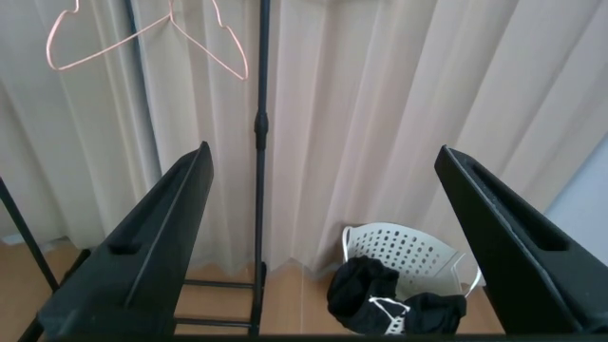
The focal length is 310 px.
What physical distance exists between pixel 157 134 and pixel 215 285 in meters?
0.695

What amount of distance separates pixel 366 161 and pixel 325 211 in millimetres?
247

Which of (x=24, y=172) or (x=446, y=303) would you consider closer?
(x=446, y=303)

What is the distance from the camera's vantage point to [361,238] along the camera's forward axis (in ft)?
4.067

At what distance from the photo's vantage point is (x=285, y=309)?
4.120 feet

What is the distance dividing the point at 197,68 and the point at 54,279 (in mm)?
958

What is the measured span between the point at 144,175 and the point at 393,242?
3.254ft

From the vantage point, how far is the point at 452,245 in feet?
4.164

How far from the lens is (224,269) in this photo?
136.6 centimetres

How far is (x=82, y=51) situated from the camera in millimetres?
837

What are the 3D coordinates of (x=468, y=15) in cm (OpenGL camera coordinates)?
(41.4, 38.1, -75.4)

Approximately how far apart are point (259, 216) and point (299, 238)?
480mm

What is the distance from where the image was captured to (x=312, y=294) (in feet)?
4.341

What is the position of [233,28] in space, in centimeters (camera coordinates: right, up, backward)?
(-17.7, 37.3, -80.8)

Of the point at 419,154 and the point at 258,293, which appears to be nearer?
the point at 419,154

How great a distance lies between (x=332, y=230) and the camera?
125.1cm

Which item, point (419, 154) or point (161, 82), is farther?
point (419, 154)

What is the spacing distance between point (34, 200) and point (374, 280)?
1.333m

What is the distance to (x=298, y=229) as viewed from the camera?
1316 millimetres

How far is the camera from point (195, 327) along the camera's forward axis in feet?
3.773

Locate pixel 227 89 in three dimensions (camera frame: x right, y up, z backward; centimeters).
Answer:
(-21.3, 23.4, -89.8)
